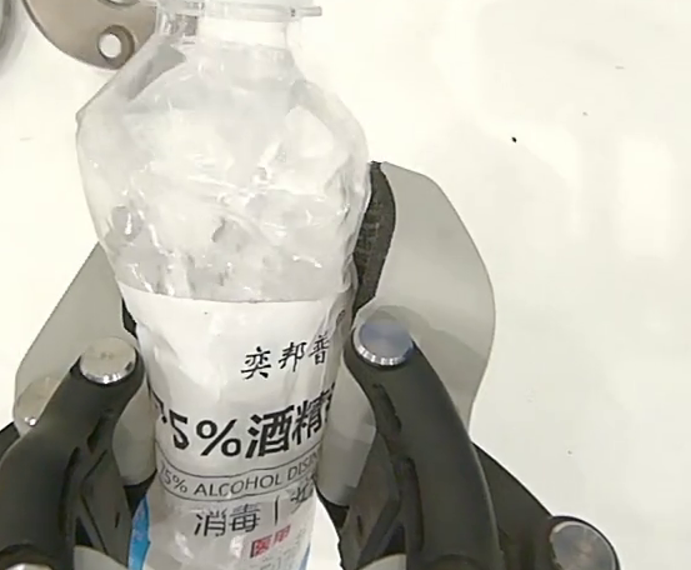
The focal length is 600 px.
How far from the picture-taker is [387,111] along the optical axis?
170 millimetres

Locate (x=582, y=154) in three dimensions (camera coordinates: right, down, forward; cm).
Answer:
(6.1, -3.3, 16.1)

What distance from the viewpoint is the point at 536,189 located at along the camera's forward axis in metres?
0.165

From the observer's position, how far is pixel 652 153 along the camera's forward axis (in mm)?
157

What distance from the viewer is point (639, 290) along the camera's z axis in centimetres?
16.5

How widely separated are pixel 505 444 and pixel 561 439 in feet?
0.049

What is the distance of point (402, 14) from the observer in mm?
163

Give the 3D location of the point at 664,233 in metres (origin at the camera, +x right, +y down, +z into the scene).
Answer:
(0.080, -0.013, 0.160)

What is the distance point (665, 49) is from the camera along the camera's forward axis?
0.495 feet

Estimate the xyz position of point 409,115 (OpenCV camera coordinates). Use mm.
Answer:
(17, -47, 169)

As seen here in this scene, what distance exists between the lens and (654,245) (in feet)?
0.530

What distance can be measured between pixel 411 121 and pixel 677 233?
2.90 inches

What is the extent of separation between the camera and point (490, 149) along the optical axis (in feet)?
0.544

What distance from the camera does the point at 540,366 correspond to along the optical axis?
0.571 ft
